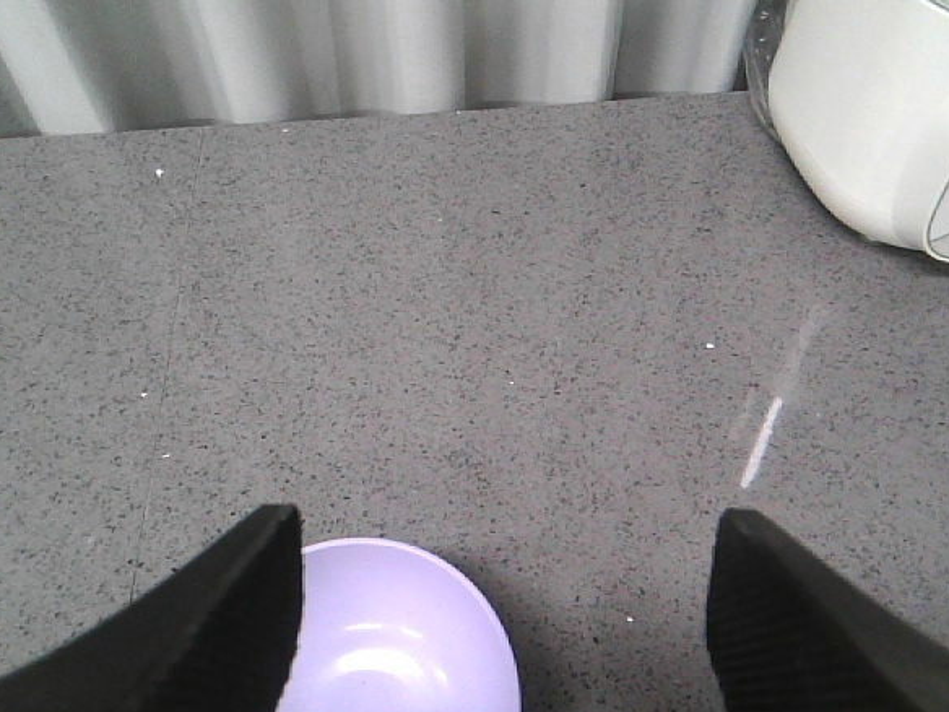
What is the two-direction offset between the gripper axis and the white appliance?
=> 21.4 centimetres right; 4.5 centimetres up
lateral/vertical alignment correction for the bowl
=> 4.6 centimetres left; 18.6 centimetres down
Given the gripper's current pointing direction, how far ahead of the fingertips is the white appliance?
=> about 36.4 centimetres
i need the depth for the bowl
=> about 35.0 centimetres
